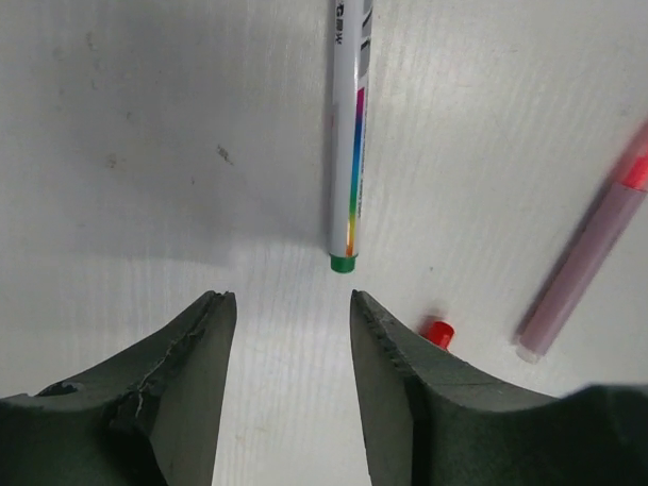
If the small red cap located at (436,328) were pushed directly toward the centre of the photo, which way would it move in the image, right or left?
left
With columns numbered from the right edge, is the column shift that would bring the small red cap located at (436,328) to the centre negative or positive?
positive
